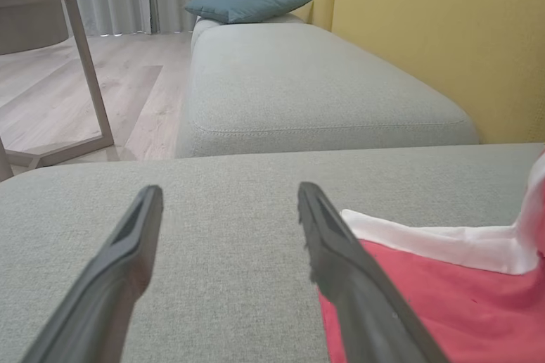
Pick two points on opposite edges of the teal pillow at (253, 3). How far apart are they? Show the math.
Actual size ≈ 63.2 cm
Edges: (185, 6), (310, 1)
Apparent size = √((310 − 185)² + (6 − 1)²) = 125 px
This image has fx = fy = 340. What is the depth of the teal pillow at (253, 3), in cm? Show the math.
Depth = focal length × actual size / apparent size = 340 × 63.2 / 125 = 171.9 cm
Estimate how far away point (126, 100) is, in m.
1.750
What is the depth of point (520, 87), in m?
0.580
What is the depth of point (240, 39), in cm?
114.5
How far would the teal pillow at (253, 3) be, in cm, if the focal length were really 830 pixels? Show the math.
Depth = focal length × actual size / apparent size = 830 × 63.2 / 125 = 419.6 cm
